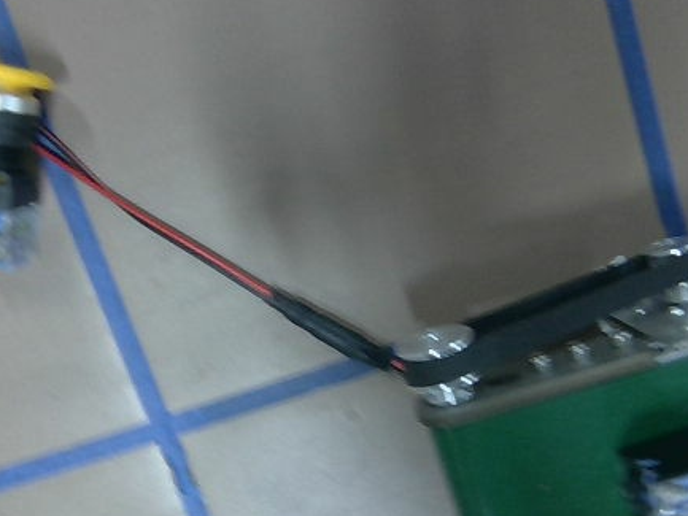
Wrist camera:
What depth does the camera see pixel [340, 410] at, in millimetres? Its depth is about 327mm.
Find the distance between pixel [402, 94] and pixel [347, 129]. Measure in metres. approx 0.027m
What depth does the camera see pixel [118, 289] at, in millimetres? Around 314mm.
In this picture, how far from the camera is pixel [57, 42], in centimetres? I'd estimate 29.9cm.
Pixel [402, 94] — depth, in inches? It's about 12.2in away.
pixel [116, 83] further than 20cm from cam yes
